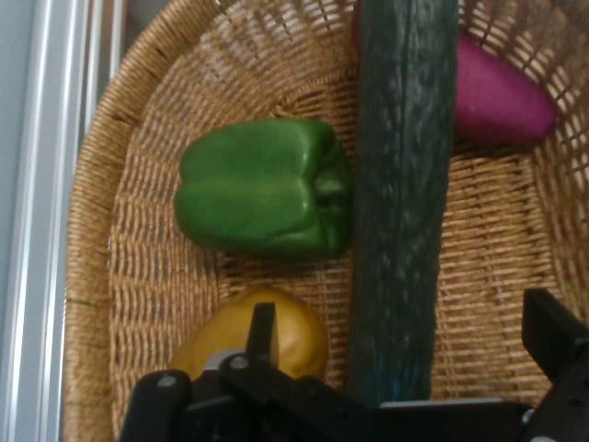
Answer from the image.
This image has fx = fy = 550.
farthest of the spot at column 158, row 227 and the spot at column 537, row 40: the spot at column 158, row 227
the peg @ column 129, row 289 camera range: peg not found
cucumber position in the image: column 403, row 203
